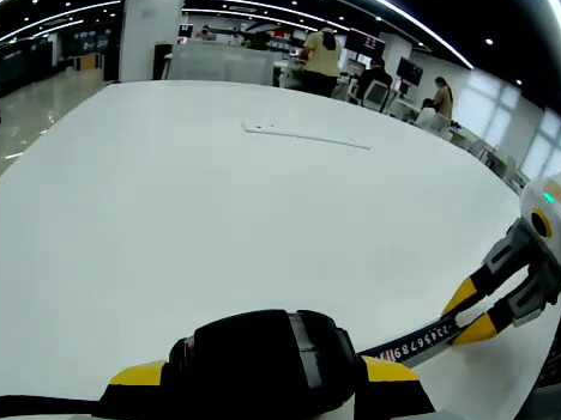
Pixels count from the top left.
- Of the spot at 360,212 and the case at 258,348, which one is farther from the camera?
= spot at 360,212
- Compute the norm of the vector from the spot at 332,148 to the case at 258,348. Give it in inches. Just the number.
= 17.4
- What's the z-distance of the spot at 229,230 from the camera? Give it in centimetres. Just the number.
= 23.9
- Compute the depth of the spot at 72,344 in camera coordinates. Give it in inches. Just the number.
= 4.5
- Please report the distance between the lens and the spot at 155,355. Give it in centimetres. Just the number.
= 13.0
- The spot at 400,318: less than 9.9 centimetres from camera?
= nope
